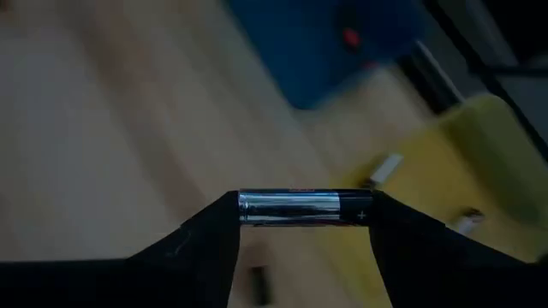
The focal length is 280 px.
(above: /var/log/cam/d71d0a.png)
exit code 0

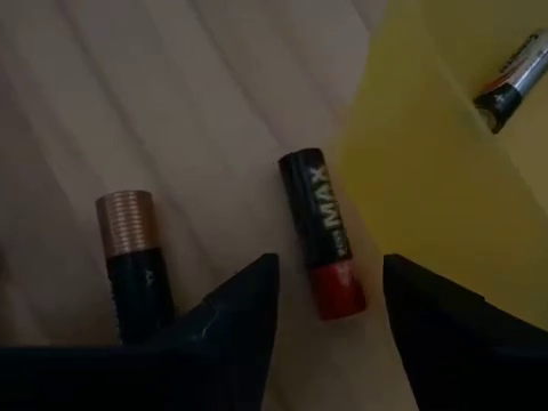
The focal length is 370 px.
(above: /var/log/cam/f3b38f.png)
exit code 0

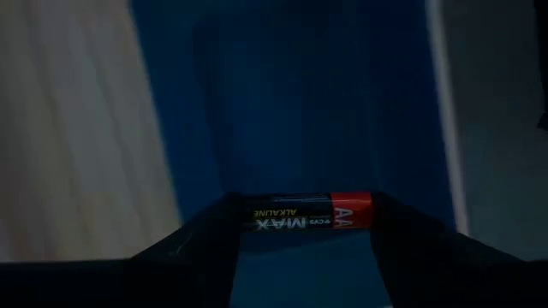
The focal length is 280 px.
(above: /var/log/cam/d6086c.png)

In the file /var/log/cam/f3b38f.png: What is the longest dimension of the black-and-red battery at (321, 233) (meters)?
0.049
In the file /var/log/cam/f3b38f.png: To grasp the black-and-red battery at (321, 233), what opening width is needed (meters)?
0.013
